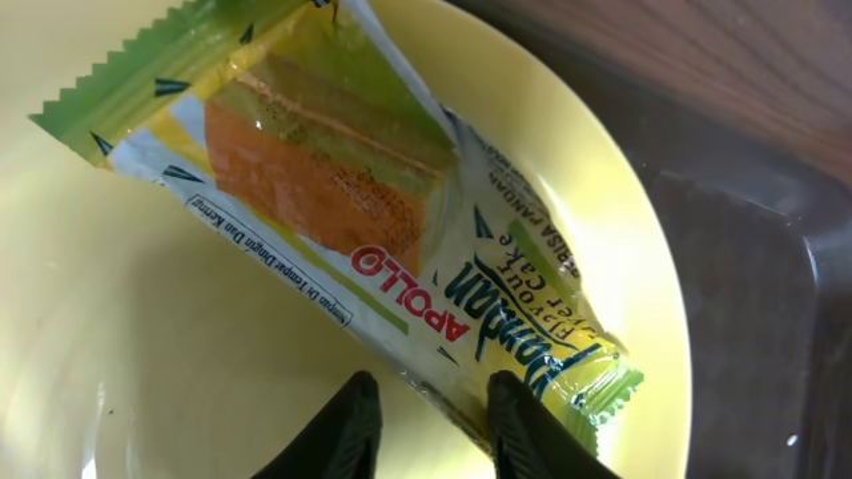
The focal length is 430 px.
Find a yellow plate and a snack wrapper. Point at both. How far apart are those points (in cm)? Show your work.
Yellow plate: at (161, 338), depth ≈ 8.9 cm
Snack wrapper: at (261, 107), depth ≈ 8.0 cm
Difference in the image plane ≈ 5.1 cm
Depth difference = 8.9 − 8.0 = 0.9 cm
Total distance = √(difference in the image plane² + depth difference²) = √(5.1² + 0.9²) = 5.2 cm
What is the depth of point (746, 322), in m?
0.159
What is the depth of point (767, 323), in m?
0.163
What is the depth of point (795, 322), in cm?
17.0
